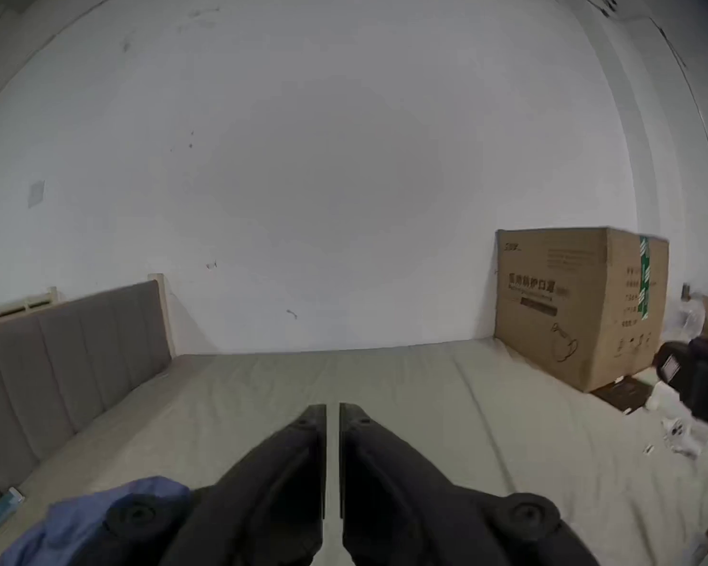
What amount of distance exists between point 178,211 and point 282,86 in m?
0.713

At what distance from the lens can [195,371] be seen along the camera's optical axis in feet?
2.909

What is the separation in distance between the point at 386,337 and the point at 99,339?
1088mm

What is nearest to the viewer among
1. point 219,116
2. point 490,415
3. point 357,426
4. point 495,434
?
point 357,426

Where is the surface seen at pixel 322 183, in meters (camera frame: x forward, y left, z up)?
(1.041, 0.122, 0.401)

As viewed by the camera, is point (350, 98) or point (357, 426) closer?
point (357, 426)

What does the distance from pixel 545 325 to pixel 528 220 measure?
1.878 feet

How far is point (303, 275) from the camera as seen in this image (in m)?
1.082

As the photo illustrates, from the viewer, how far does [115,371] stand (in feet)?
2.056

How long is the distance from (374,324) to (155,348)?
0.930 metres

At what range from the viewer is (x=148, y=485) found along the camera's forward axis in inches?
12.64

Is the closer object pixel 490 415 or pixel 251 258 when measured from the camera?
pixel 490 415

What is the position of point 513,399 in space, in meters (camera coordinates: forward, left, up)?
(0.644, -0.461, -0.321)

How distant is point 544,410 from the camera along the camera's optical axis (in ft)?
1.848

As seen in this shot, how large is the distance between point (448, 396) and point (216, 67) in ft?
5.385

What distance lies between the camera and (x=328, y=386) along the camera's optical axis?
80.5cm

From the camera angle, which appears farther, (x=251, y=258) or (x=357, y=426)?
(x=251, y=258)

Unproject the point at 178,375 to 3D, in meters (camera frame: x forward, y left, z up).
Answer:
(0.840, 0.656, -0.346)

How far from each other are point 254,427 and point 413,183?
1040 mm

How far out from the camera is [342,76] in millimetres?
972

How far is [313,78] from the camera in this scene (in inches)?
37.98

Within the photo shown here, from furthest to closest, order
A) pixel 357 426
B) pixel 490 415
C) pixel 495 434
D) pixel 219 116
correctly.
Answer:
pixel 219 116
pixel 490 415
pixel 495 434
pixel 357 426

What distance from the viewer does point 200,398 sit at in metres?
0.692
